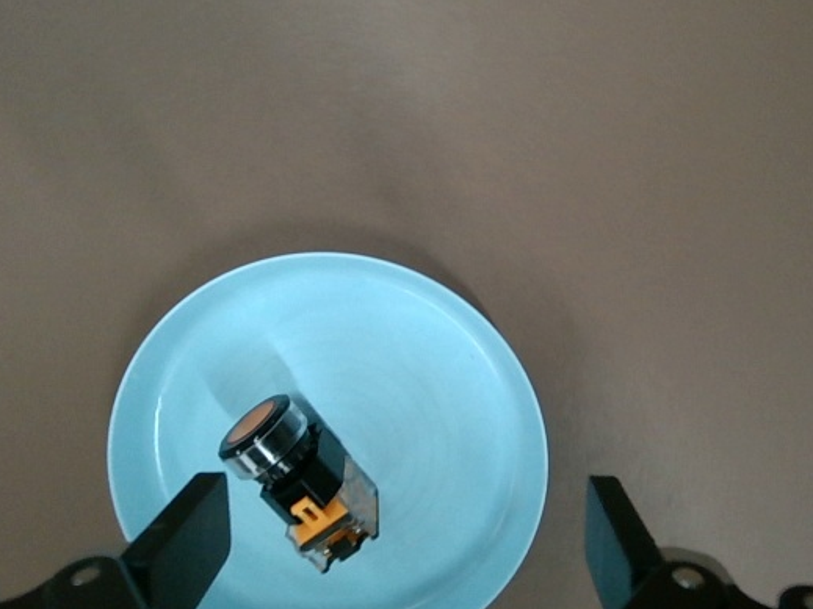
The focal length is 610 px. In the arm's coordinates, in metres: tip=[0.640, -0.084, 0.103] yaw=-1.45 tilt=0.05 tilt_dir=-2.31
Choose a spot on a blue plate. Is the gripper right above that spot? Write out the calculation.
Blue plate: at (411, 374)
Where the gripper would land: (413, 391)
Offset right in the picture ~ -0.001 m
Offset up in the picture ~ 0.007 m
Picture right, in the arm's axes = (cos(yaw), sin(yaw)) = (cos(-1.45), sin(-1.45)) = (0.121, -0.993)
Picture up, in the arm's axes = (-sin(yaw), cos(yaw)) = (0.993, 0.121)
Move = offset right * picture right + offset up * picture up = -0.001 * (0.121, -0.993) + 0.007 * (0.993, 0.121) = (0.007, 0.002) m
New position = tip + move = (0.640, -0.084) + (0.007, 0.002) = (0.647, -0.082) m
Length of the move = sqrt(0.007**2 + 0.002**2) = 0.007 m
Lined up (within 0.02 m)? 0.007 < 0.02, so yes
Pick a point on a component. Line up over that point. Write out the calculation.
Component: at (278, 445)
Where the gripper would land: (413, 391)
Offset right in the picture ~ -0.053 m
Offset up in the picture ~ -0.011 m
Picture right, in the arm's axes = (cos(yaw), sin(yaw)) = (cos(-1.45), sin(-1.45)) = (0.121, -0.993)
Picture up, in the arm's axes = (-sin(yaw), cos(yaw)) = (0.993, 0.121)
Move = offset right * picture right + offset up * picture up = -0.053 * (0.121, -0.993) + (-0.011) * (0.993, 0.121) = (-0.017, 0.051) m
New position = tip + move = (0.640, -0.084) + (-0.017, 0.051) = (0.623, -0.033) m
Length of the move = sqrt((-0.017)**2 + 0.051**2) = 0.054 m
Lined up before moving (within 0.02 m)? 0.054 >= 0.02, so no
